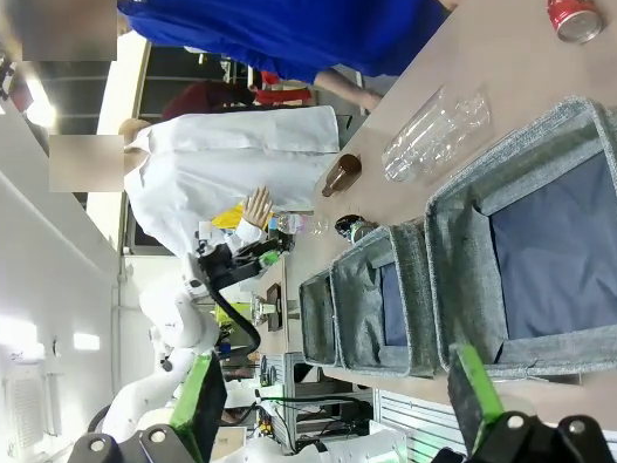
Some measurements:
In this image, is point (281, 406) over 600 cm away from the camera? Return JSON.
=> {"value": false}
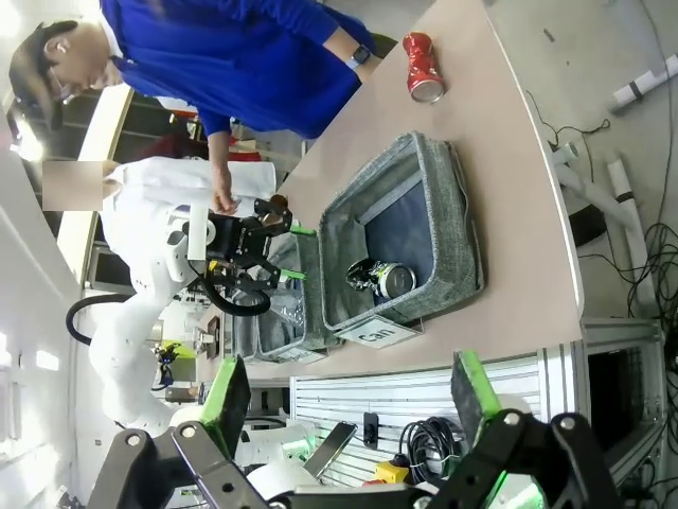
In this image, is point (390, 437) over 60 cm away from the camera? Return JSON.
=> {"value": true}
